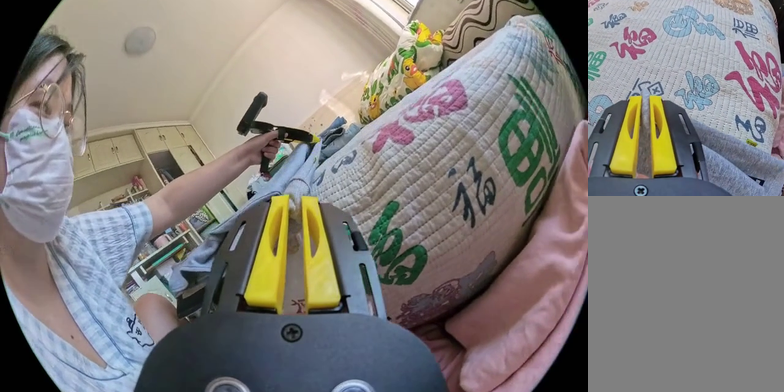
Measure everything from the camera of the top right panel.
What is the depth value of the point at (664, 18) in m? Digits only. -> 0.377
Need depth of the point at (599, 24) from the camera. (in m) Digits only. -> 0.353
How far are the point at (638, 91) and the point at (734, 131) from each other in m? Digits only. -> 0.250
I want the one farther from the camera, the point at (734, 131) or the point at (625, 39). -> point at (625, 39)
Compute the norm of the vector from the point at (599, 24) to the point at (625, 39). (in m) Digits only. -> 0.182
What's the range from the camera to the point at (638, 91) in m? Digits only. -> 0.288
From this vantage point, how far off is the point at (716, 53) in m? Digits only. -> 0.348
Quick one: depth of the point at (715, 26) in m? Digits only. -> 0.384
